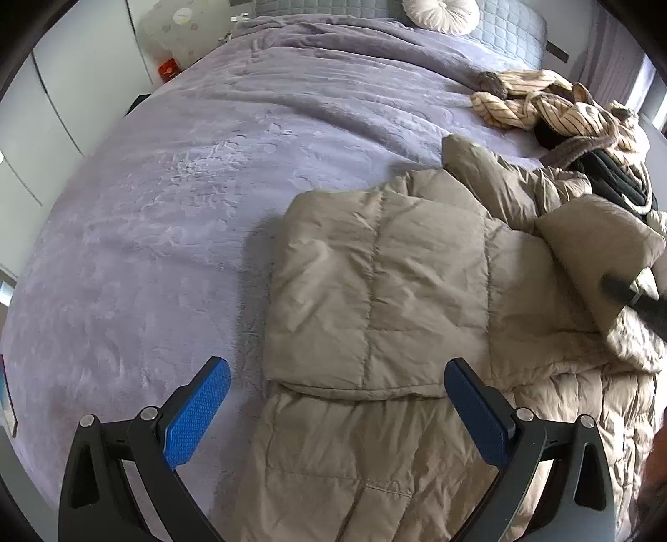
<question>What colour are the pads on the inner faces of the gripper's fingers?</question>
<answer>The pads are blue.</answer>
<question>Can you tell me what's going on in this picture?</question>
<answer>A gripper with two jaws reaches toward a partly folded beige quilted jacket lying on a lavender-covered bed, with a heap of striped and dark fabric behind it.</answer>
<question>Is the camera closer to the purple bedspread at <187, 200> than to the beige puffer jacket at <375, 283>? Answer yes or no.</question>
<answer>no</answer>
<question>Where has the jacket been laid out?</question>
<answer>On a bed.</answer>
